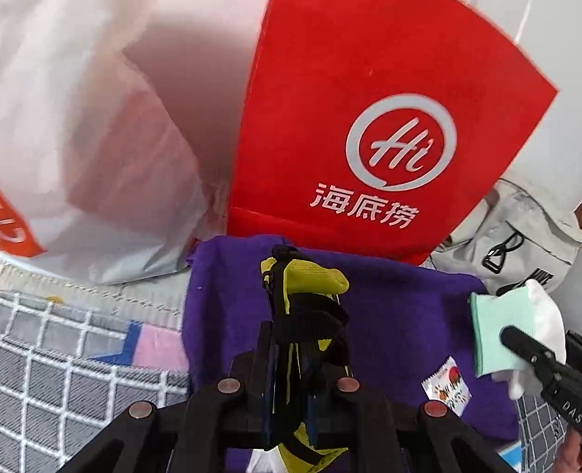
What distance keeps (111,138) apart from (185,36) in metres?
0.163

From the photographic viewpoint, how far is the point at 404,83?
5.88 inches

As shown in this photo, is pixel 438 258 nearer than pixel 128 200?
No

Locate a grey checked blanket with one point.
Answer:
(35, 381)

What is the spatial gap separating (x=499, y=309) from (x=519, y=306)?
0.019 m

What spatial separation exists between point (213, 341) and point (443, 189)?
8.82 inches

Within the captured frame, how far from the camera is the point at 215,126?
0.274 m

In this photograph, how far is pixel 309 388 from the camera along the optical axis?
78 mm

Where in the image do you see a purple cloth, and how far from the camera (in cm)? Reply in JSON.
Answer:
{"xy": [392, 302], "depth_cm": 28.7}

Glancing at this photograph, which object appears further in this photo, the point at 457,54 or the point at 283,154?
the point at 283,154

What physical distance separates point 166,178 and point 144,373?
149mm

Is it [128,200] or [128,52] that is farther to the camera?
[128,200]

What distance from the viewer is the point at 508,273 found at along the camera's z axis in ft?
0.956

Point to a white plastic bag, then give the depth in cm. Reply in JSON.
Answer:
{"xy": [58, 121], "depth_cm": 8.0}

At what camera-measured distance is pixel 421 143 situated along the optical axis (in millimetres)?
183

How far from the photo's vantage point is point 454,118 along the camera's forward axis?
16.4 cm

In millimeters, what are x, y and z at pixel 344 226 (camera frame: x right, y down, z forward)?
(49, -9, 256)

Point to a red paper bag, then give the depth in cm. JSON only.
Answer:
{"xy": [383, 112], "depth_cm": 16.7}

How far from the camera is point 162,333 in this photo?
0.682 ft

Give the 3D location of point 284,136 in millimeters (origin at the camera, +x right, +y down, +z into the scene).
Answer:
(-5, -69, 187)

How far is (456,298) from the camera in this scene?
0.300m
